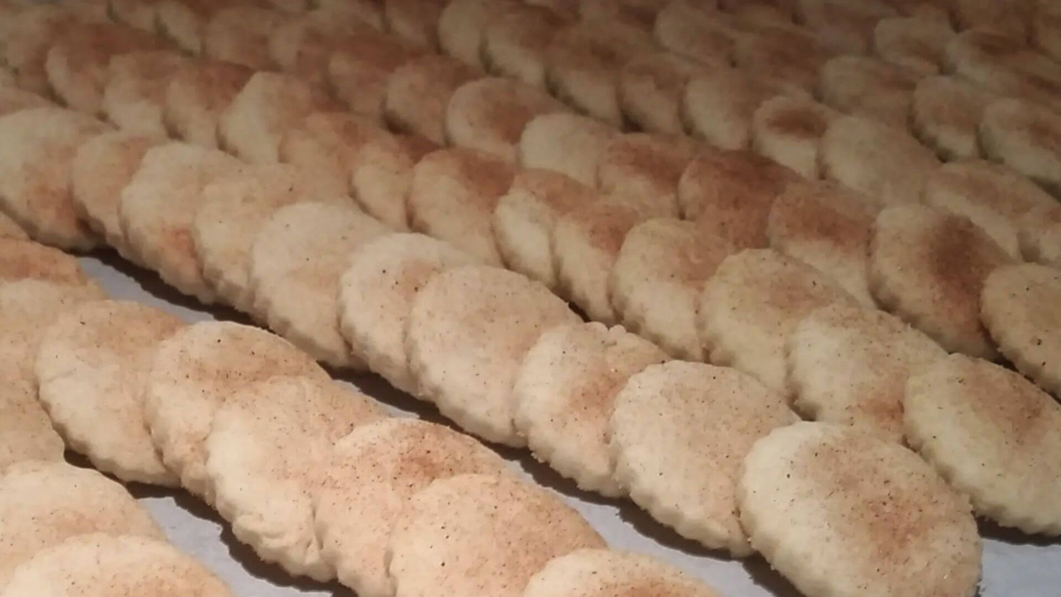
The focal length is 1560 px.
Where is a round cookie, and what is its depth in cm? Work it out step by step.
Location: (280, 463)
Edge pixels: (263, 559), (297, 376)
Size in pixels = √((297 − 263)² + (559 − 376)²) = 186 px
Actual size ≈ 4.8 cm
Distance from the camera = focal length × actual size / size in pixels = 1560 × 4.8 / 186 = 40.3 cm
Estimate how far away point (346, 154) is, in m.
0.53
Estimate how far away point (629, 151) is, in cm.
53.1
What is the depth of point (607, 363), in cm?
44.2
